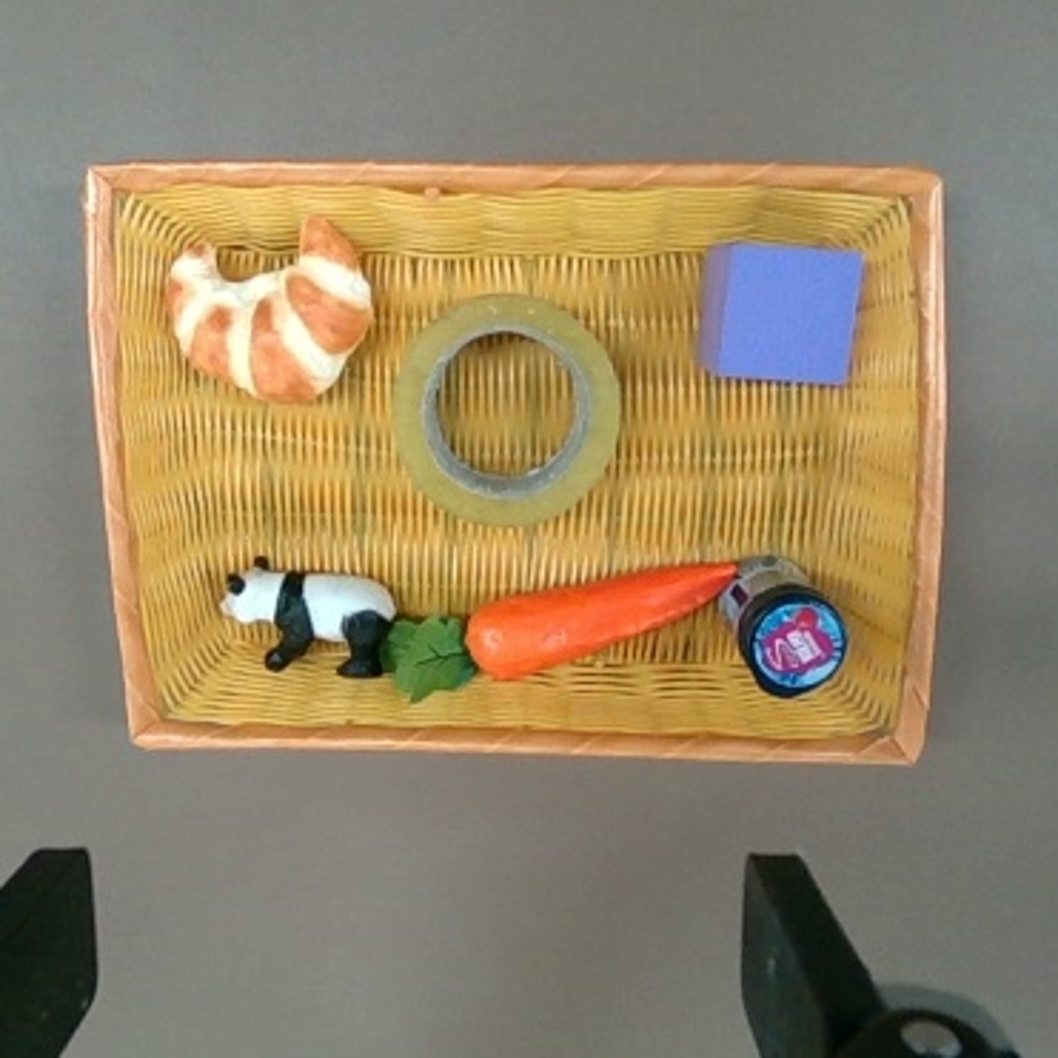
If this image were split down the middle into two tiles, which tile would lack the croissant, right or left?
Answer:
Right
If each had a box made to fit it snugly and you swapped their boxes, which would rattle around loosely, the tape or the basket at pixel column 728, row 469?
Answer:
The tape
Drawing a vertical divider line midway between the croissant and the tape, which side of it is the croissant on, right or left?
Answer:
Left
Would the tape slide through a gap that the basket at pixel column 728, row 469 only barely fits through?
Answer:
Yes
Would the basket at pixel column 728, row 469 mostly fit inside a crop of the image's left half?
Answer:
No
